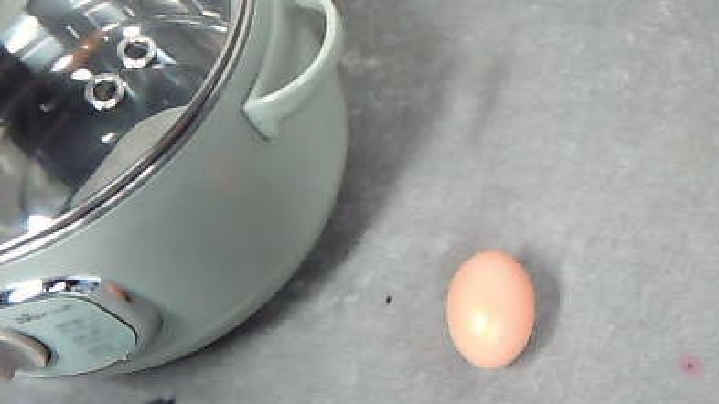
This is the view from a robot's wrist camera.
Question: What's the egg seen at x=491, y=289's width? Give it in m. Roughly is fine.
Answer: About 0.04 metres.

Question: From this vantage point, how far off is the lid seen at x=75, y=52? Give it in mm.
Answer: About 450 millimetres.

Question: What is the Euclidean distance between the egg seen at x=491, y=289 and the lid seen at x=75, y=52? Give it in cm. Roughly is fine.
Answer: About 27 centimetres.

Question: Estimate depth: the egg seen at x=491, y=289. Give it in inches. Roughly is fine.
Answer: About 15 inches.

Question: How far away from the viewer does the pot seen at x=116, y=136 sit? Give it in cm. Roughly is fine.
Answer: About 48 centimetres.

